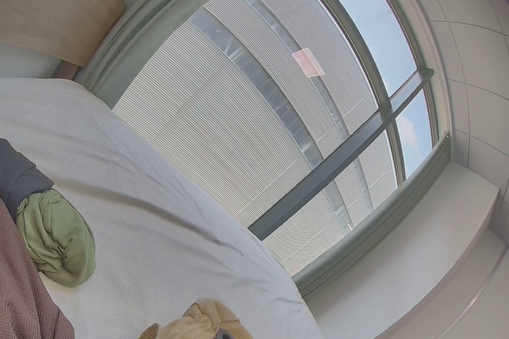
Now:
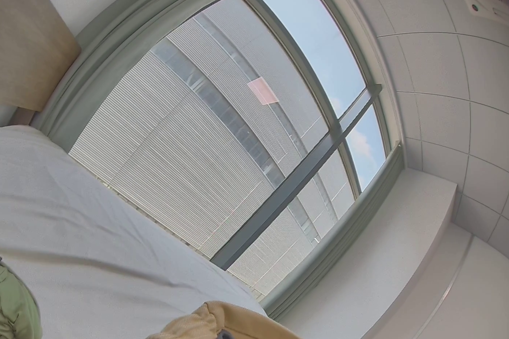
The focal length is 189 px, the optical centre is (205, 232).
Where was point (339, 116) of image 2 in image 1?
[390, 96]
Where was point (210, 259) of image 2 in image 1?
[248, 229]
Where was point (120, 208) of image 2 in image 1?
[165, 165]
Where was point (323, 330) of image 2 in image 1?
[349, 316]
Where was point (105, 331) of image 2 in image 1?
[159, 274]
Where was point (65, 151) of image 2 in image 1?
[109, 107]
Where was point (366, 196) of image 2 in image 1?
[408, 186]
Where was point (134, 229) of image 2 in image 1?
[180, 185]
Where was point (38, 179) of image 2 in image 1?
[87, 125]
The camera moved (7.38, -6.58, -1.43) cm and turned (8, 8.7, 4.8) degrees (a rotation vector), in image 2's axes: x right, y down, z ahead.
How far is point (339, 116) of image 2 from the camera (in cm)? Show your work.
Same point in image 1: (390, 96)
Lens distortion: too large to triangulate
Estimated depth: about 141.6 cm
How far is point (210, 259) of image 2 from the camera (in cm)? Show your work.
Same point in image 1: (248, 229)
Lens distortion: small
Corrected for the turn = (248, 229) rotated by (-8, -8.7, -4.8) degrees = (219, 253)
Parallax in x = 219 - 210 = 9 px, too small to triangulate
Estimated depth: about 162.2 cm
